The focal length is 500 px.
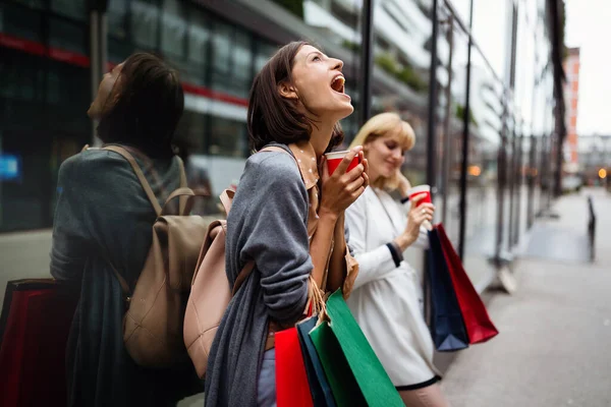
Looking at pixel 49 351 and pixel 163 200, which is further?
pixel 163 200

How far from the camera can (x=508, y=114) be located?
828 centimetres

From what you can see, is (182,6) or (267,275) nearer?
(267,275)

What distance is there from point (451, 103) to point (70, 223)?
3.78 m

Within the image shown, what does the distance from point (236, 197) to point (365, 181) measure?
36 cm

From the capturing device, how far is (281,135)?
1320mm

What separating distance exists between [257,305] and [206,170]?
2.72 feet

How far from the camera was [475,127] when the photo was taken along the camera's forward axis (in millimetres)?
5508

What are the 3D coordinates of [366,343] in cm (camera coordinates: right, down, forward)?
(16, 37, 131)

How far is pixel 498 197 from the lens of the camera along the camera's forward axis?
784 cm

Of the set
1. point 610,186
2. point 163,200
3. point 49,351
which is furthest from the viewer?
point 610,186

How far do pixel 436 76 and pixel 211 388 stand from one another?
3340 millimetres

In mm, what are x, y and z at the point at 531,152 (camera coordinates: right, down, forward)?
(6370, -1452, 14078)

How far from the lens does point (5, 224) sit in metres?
1.21

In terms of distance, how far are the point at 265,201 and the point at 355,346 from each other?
423mm

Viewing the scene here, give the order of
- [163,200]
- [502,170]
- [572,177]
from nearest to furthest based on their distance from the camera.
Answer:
[163,200]
[502,170]
[572,177]

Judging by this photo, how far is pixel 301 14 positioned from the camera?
241cm

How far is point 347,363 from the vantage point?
1149 millimetres

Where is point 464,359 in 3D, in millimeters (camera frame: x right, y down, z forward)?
(1313, 1287, 4105)

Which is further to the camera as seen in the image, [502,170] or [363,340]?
[502,170]

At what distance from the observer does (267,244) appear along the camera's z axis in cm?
116

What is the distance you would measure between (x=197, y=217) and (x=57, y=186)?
1.79ft

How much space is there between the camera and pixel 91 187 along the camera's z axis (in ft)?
4.91
